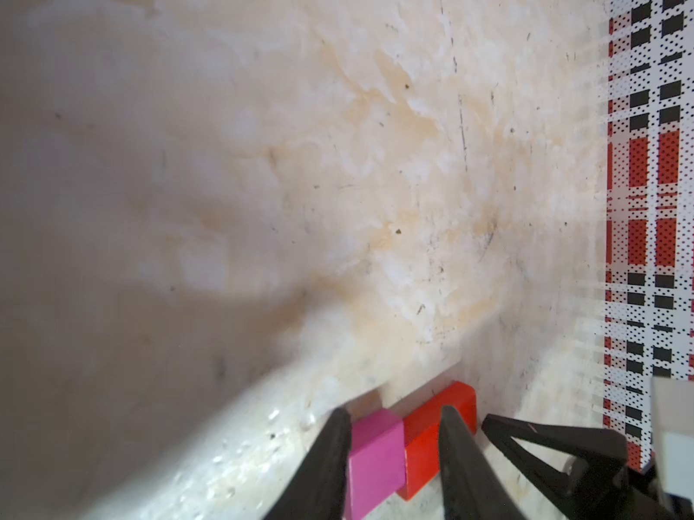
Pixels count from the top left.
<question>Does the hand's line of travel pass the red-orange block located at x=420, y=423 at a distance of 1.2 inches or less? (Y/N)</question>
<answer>N</answer>
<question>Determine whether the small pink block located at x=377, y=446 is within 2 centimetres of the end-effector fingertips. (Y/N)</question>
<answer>N</answer>
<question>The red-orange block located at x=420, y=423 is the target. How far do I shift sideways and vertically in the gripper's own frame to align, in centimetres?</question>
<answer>1.6 centimetres to the right, then 5.2 centimetres down</answer>
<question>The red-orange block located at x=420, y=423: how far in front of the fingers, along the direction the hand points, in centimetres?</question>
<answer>About 3.6 centimetres</answer>
